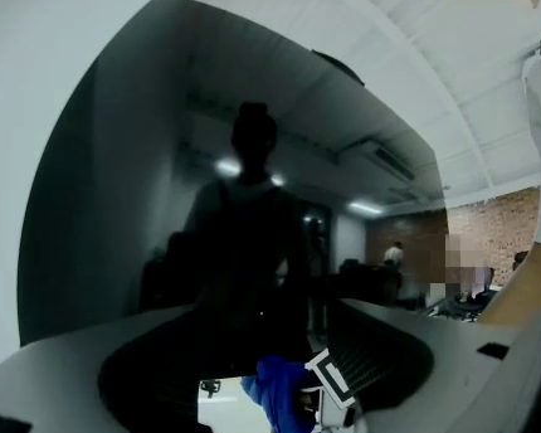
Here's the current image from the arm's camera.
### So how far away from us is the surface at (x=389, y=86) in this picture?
149 cm

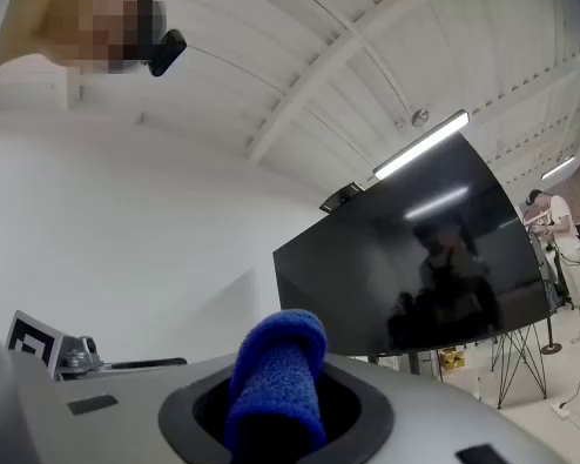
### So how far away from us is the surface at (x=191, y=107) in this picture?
122 cm

